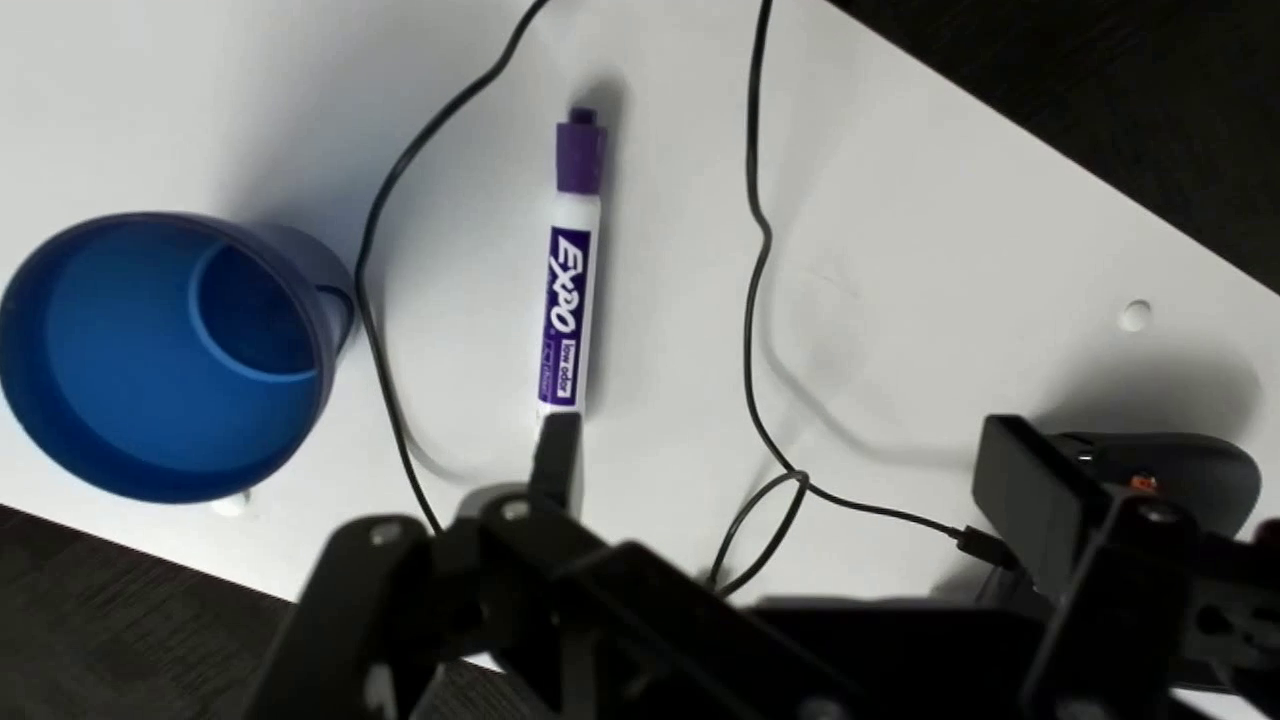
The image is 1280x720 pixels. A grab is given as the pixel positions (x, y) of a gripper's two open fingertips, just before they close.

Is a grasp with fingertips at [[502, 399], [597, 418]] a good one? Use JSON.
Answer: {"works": false, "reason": "off_balance"}

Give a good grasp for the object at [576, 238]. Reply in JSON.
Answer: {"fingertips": [[518, 257], [624, 266]]}

